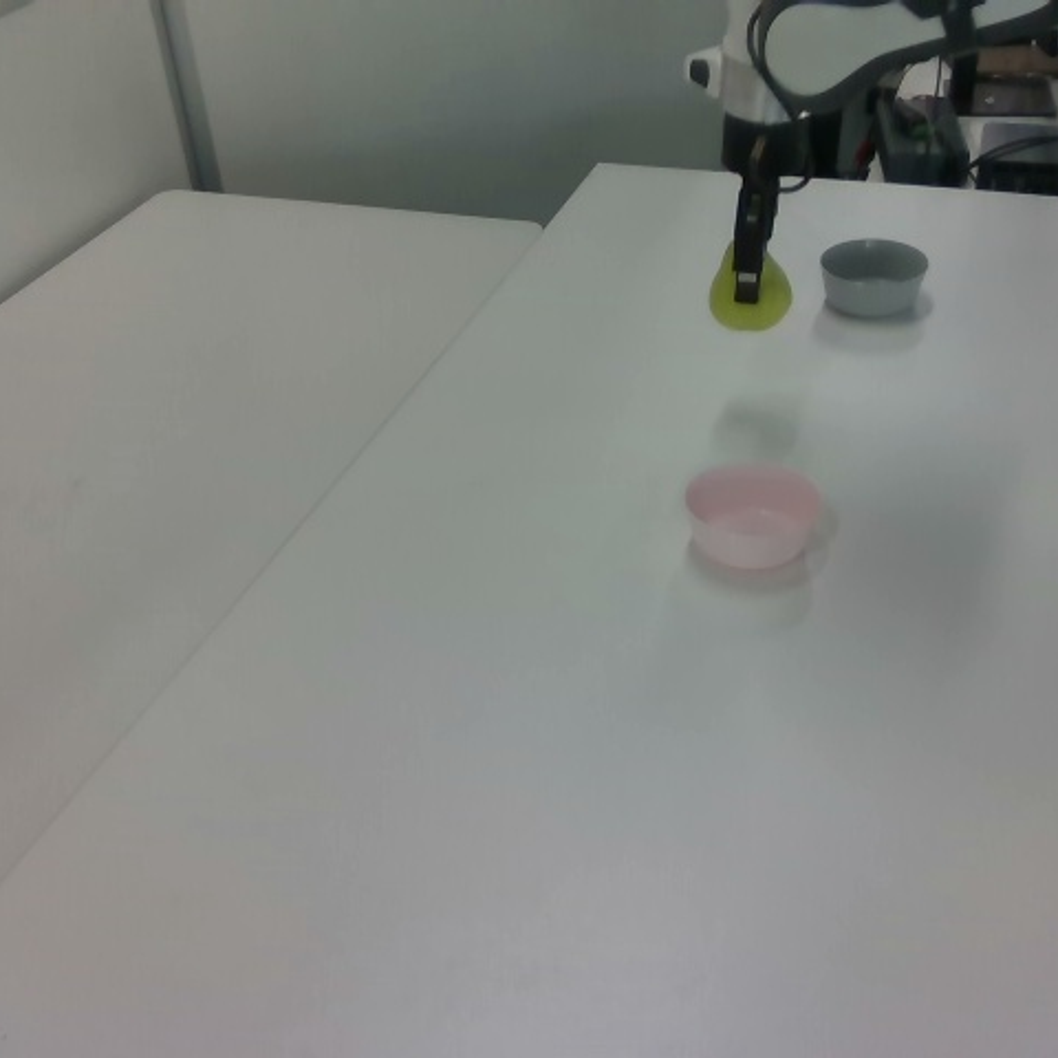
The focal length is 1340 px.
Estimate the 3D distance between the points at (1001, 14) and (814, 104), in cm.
15.1
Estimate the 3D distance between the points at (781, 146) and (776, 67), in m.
0.16
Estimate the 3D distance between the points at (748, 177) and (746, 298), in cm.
12.0
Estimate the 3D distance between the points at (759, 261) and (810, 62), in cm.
24.2
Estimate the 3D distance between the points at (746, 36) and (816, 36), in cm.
14.5
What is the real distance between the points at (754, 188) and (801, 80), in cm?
19.1
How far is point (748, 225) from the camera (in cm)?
118.7
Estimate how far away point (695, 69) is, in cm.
120.3
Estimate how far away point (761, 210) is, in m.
1.20
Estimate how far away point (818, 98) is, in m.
1.01
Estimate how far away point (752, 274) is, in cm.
124.5
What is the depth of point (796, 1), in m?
0.99
